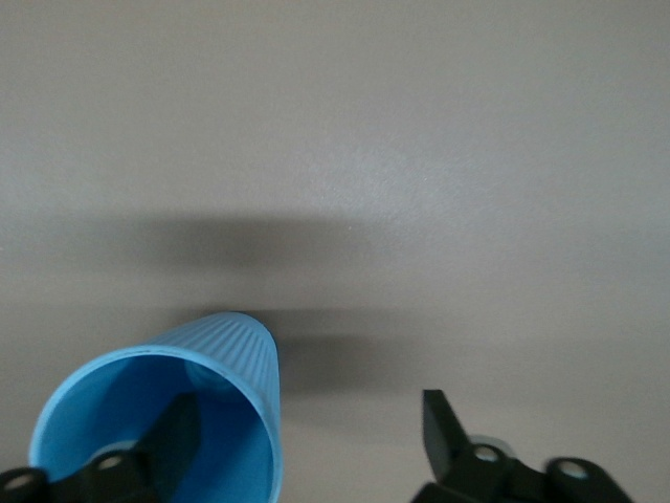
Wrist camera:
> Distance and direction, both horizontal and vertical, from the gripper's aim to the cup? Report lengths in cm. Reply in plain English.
3.0 cm to the left and 2.7 cm up should do it.
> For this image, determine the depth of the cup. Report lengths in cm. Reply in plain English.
Somewhere near 13.9 cm.
